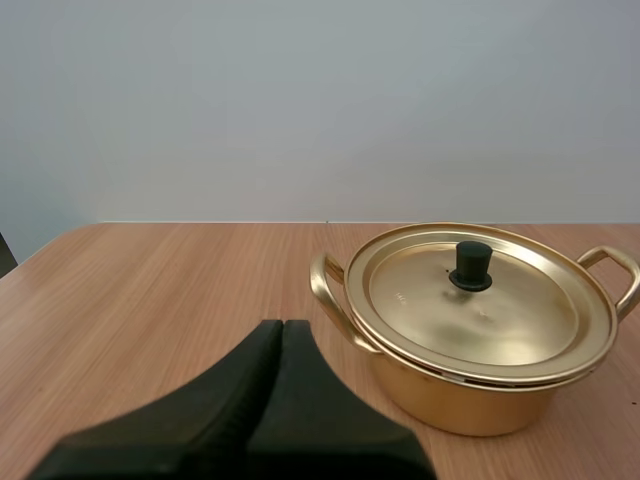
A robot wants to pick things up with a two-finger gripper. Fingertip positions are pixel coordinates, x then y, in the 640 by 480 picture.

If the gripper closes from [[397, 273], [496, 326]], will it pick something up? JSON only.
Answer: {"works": false, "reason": "misses"}

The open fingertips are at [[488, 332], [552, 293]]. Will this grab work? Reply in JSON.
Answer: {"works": false, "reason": "misses"}

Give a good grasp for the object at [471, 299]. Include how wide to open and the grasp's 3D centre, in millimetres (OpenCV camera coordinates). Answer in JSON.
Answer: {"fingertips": [[423, 257], [519, 306]], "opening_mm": 72, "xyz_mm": [92, 27, 256]}

